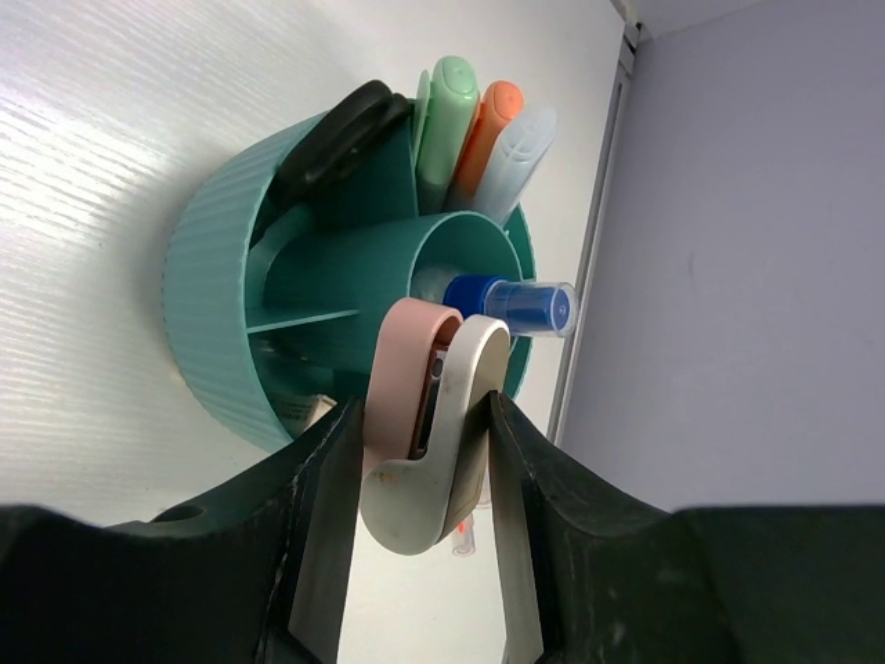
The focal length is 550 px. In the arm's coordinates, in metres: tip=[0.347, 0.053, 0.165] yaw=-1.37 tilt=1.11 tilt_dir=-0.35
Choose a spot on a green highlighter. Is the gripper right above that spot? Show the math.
Green highlighter: pixel (452, 96)
Going straight down, the gripper lands at: (426, 406)
Offset right in the image: about 0.028 m
Offset up in the image: about 0.097 m
Image right, in the arm's axes = (cos(yaw), sin(yaw)) = (cos(-1.37), sin(-1.37)) = (0.199, -0.980)
Image up, in the arm's axes = (-sin(yaw), cos(yaw)) = (0.980, 0.199)
Move = offset right * image right + offset up * image up = 0.028 * (0.199, -0.980) + 0.097 * (0.980, 0.199) = (0.101, -0.008) m
Goal = tip + move = (0.347, 0.053) + (0.101, -0.008) = (0.448, 0.045) m
Length of the move = sqrt(0.101^2 + (-0.008)^2) = 0.101 m
Lined up (within 0.02 m)? 0.101 >= 0.02, so no
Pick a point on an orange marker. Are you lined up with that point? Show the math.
Orange marker: pixel (502, 100)
Going straight down, the gripper lands at: (426, 406)
Offset right in the image: about 0.047 m
Offset up in the image: about 0.100 m
Image right, in the arm's axes = (cos(yaw), sin(yaw)) = (cos(-1.37), sin(-1.37)) = (0.199, -0.980)
Image up, in the arm's axes = (-sin(yaw), cos(yaw)) = (0.980, 0.199)
Move = offset right * image right + offset up * image up = 0.047 * (0.199, -0.980) + 0.100 * (0.980, 0.199) = (0.107, -0.026) m
Goal = tip + move = (0.347, 0.053) + (0.107, -0.026) = (0.454, 0.027) m
Length of the move = sqrt(0.107^2 + (-0.026)^2) = 0.110 m
Lined up (within 0.02 m)? 0.110 >= 0.02, so no
